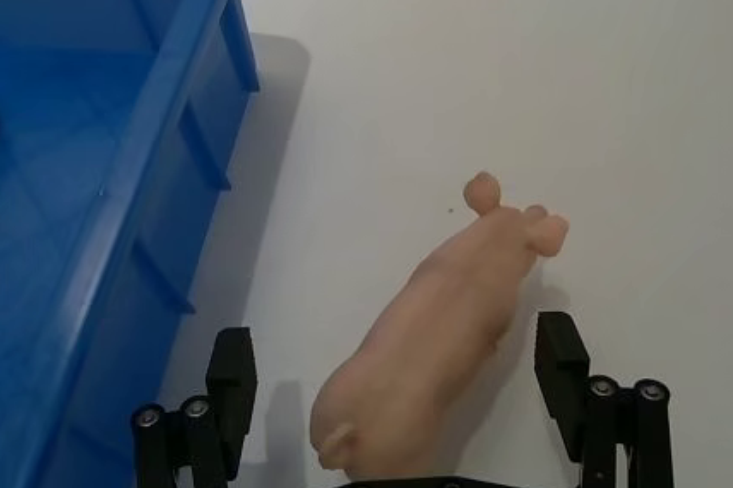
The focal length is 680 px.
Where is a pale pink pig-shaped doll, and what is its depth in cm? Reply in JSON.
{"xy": [375, 420], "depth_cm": 15.1}
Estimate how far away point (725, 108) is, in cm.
26.3
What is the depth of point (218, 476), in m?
0.13
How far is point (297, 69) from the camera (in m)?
0.28
